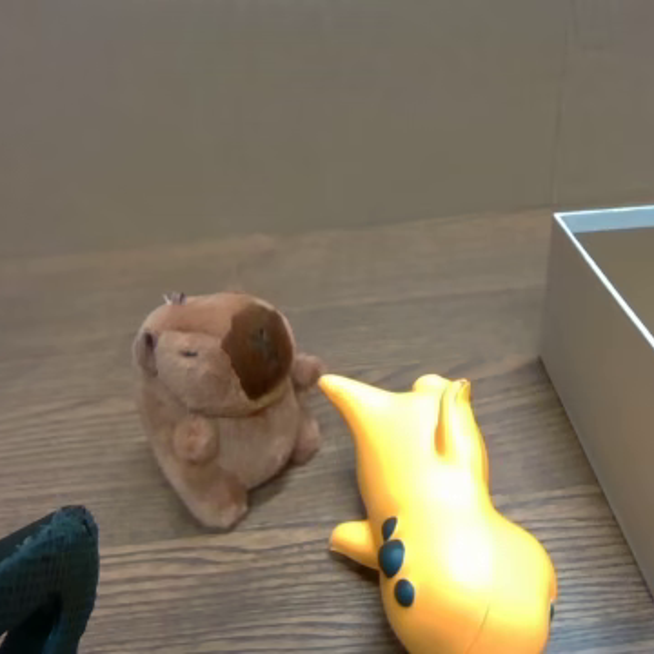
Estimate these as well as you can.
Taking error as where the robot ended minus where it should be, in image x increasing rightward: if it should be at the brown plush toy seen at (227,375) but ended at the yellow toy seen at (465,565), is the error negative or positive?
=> positive
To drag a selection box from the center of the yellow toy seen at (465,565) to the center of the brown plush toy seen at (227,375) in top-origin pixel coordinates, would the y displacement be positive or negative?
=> negative
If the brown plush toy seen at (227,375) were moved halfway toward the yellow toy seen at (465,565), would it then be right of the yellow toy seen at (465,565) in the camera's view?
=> no
